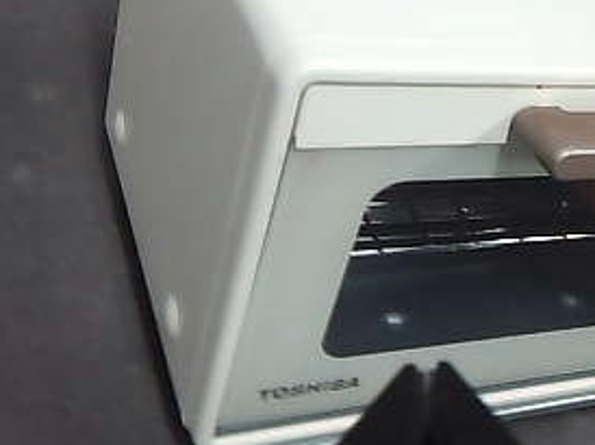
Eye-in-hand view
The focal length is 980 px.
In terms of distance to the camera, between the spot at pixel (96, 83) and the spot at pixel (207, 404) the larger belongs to the spot at pixel (96, 83).
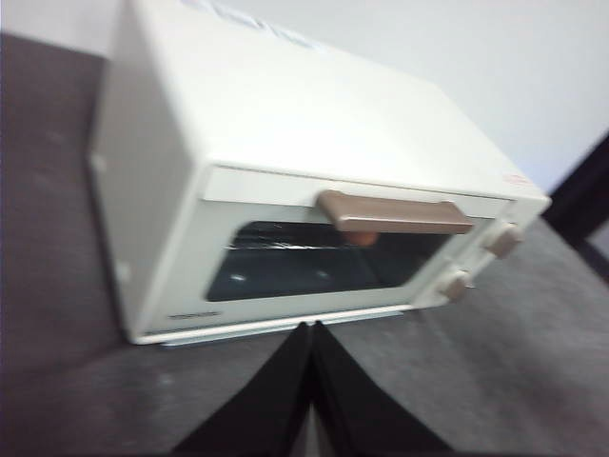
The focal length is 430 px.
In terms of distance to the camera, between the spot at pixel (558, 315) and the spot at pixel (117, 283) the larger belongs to the spot at pixel (558, 315).
